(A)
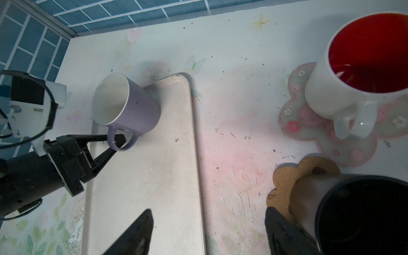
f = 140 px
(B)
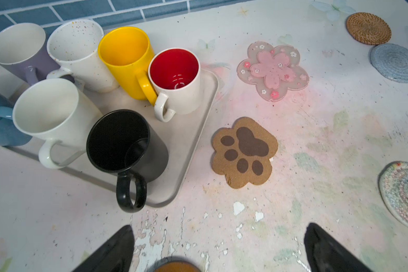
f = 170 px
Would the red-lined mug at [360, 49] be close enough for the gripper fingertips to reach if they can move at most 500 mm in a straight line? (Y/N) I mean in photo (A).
Y
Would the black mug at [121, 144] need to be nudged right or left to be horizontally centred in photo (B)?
right
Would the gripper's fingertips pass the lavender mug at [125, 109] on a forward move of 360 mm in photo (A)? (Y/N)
Y
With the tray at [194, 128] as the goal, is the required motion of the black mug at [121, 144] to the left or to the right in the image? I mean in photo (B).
right
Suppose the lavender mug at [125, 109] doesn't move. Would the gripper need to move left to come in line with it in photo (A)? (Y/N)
Y
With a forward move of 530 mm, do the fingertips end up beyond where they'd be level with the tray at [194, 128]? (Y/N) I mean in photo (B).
Y
